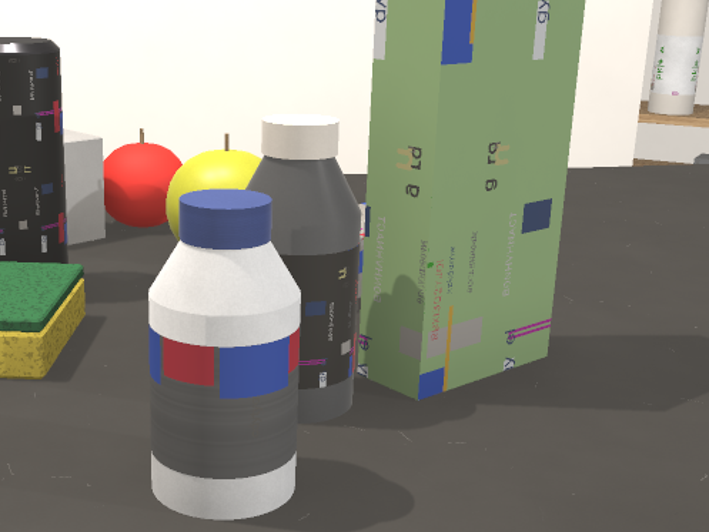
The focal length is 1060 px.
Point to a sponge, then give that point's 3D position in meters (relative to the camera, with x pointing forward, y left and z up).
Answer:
(0, 320), at (0.439, 0.151, -0.023)

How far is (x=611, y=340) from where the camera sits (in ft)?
1.752

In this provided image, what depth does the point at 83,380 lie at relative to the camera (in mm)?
451

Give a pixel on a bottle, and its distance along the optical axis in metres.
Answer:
(224, 362), 0.329 metres

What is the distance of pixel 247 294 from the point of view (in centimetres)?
32.9

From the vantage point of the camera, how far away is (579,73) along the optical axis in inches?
45.69

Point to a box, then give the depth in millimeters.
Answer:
(465, 169), 433 millimeters

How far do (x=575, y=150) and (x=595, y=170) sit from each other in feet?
0.738

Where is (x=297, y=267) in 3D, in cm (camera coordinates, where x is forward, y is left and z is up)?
(40.2, 2.2, -0.1)

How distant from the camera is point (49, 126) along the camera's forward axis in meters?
0.529

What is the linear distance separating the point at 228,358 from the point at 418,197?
0.131 m

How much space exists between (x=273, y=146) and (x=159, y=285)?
8.9cm

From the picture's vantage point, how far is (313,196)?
40.0 centimetres

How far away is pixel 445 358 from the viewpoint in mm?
454

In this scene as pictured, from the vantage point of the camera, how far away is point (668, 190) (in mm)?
892

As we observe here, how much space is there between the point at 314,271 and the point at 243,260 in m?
0.075

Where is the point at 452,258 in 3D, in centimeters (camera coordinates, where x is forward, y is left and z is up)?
(44.1, -4.0, 0.3)

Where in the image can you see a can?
[12, 149]
